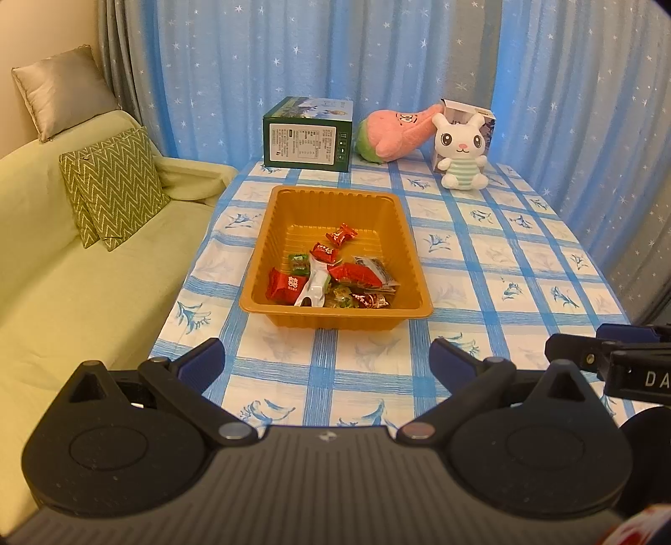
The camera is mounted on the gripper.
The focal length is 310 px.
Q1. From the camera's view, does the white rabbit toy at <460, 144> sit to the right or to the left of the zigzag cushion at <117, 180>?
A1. right

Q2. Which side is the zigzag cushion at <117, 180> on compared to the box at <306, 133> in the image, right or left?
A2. left

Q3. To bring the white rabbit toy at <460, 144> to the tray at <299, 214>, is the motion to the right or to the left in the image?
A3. left

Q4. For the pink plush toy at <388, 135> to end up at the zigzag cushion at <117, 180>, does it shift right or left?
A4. left

